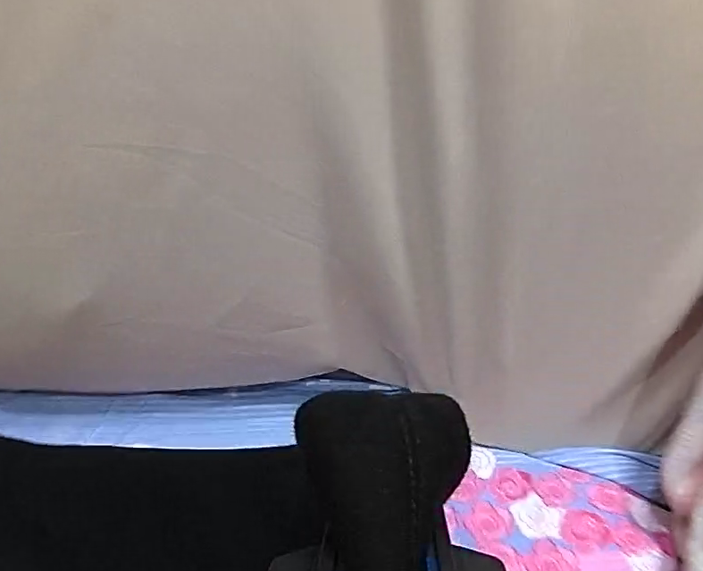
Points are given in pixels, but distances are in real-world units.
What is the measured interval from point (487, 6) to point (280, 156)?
16.4 cm

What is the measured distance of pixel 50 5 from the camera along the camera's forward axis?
301 millimetres

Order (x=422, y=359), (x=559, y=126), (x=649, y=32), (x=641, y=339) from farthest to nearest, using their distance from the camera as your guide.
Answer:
(x=422, y=359), (x=641, y=339), (x=559, y=126), (x=649, y=32)

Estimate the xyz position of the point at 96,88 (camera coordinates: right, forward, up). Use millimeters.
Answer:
(-176, 336, 141)

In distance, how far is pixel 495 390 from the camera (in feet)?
1.350

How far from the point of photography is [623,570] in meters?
0.280

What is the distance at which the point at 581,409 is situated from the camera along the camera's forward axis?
0.392 metres

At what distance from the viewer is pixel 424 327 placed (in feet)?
1.342

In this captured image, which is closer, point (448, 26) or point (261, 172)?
point (448, 26)

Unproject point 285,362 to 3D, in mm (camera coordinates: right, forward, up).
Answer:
(-58, 478, -66)

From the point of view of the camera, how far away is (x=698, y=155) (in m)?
0.283

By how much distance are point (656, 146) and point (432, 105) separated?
139mm

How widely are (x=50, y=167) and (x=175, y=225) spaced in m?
0.112

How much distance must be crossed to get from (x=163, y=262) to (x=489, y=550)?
0.312 meters

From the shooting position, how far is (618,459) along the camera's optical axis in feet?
1.214

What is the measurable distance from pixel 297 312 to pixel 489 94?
8.78 inches

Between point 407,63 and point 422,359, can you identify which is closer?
point 407,63

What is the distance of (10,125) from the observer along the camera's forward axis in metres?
0.349

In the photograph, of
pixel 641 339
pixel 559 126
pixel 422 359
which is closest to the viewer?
pixel 559 126

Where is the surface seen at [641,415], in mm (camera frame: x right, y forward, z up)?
(226, 378, -96)

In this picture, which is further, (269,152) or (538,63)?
(269,152)

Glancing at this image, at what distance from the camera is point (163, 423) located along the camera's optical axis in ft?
1.590

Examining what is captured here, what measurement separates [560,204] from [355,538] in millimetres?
284
